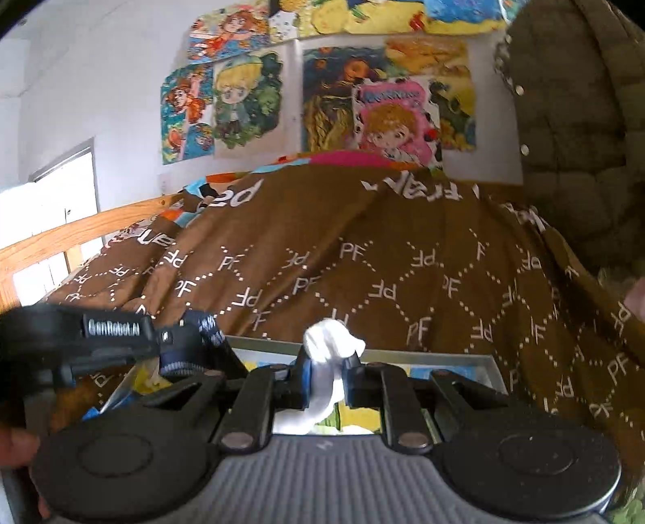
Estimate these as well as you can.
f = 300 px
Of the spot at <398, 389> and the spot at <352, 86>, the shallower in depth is the spot at <398, 389>.
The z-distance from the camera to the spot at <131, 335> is 12.7 cm.
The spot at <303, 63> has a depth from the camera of 80.1 cm.
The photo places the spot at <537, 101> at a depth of 43.7 cm.
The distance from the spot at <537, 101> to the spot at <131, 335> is 72.6 cm.
